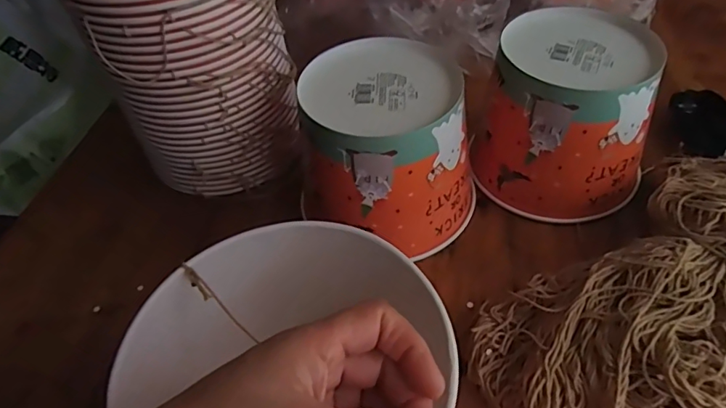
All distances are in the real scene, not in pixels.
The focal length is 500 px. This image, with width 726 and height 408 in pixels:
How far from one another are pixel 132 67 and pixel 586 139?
360mm

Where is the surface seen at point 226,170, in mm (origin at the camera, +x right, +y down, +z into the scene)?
(-130, -32, 487)

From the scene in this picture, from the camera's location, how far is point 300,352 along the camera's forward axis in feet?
0.668

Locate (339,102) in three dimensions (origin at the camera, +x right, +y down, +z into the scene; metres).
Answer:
(-0.018, -0.079, 0.384)

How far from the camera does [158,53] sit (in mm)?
384

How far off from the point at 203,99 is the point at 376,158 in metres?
0.162

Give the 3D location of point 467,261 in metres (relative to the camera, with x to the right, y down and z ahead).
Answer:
(0.090, 0.050, 0.432)

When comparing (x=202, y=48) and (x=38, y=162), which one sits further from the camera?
(x=38, y=162)

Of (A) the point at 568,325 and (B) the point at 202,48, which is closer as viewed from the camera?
(A) the point at 568,325

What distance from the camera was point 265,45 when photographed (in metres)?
0.430

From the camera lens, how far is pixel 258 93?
1.464 ft

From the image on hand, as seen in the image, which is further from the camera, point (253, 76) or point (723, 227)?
point (253, 76)

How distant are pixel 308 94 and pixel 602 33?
10.03 inches

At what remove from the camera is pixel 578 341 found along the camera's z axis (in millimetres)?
330

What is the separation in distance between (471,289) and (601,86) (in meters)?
0.187

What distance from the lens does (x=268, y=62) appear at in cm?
44.2

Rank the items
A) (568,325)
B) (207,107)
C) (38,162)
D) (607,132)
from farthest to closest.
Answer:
(38,162)
(207,107)
(607,132)
(568,325)

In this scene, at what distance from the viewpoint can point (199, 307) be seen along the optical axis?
29.4cm

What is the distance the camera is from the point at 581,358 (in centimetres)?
32.3

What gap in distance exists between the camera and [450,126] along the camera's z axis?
0.364m

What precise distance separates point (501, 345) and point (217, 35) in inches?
12.38

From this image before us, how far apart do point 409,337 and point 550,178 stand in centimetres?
25.3

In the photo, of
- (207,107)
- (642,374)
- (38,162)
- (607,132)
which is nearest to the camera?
(642,374)
